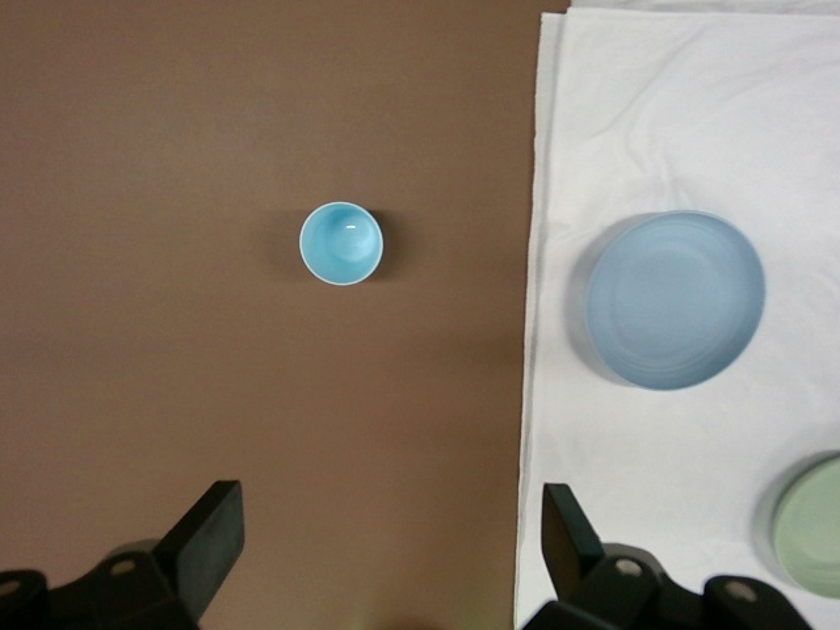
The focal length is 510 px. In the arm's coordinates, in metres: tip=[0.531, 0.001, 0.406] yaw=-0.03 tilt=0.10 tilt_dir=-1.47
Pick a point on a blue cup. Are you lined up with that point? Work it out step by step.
Blue cup: pixel (343, 242)
Where the gripper would land: (409, 306)
Error right in the picture ≈ -0.069 m
Error up in the picture ≈ 0.073 m
Picture right, in the arm's axes = (cos(yaw), sin(yaw)) = (cos(-0.03), sin(-0.03)) = (1.000, -0.030)
Picture up, in the arm's axes = (-sin(yaw), cos(yaw)) = (0.030, 1.000)
Move = error right × picture right + error up × picture up = -0.069 × (1.000, -0.030) + 0.073 × (0.030, 1.000) = (-0.067, 0.075) m
New position = tip + move = (0.531, 0.001) + (-0.067, 0.075) = (0.464, 0.076) m
Distance to move = √((-0.067)² + 0.075²) = 0.101 m
Lined up (within 0.02 m)? 0.101 ≥ 0.02, so no
